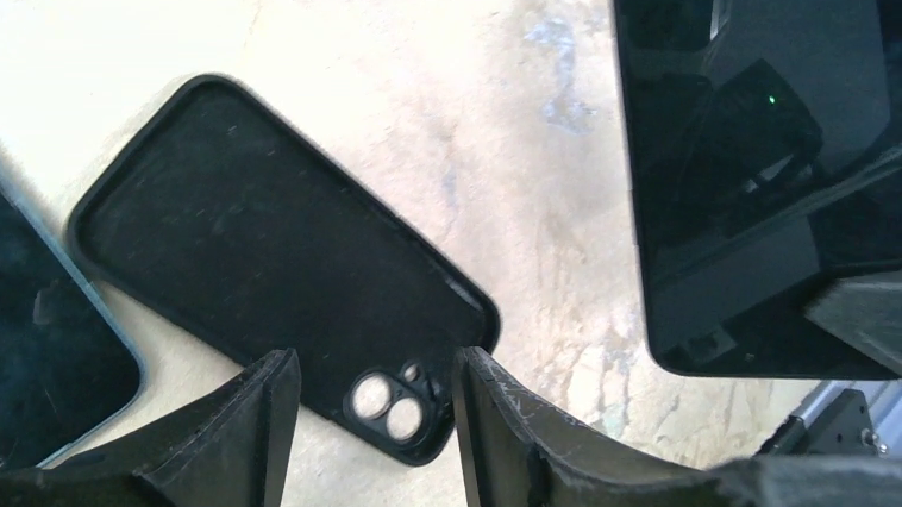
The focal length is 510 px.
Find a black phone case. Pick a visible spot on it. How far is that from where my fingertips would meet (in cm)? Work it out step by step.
Where the fingertips would meet: pixel (378, 359), depth ≈ 14.8 cm
Black phone case: pixel (224, 223), depth ≈ 16.8 cm
Ahead = object depth − fingertip depth = 16.8 − 14.8 = 2.0 cm
Right of the fingertips ≈ -5.2 cm
Down from the fingertips ≈ -4.1 cm
Straight-line distance = √(ahead² + right² + down²) = √(2.0² + (-5.2)² + (-4.1)²) = 6.9 cm
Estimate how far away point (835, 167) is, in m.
0.123
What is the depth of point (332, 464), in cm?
18.9
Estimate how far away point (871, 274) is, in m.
0.129
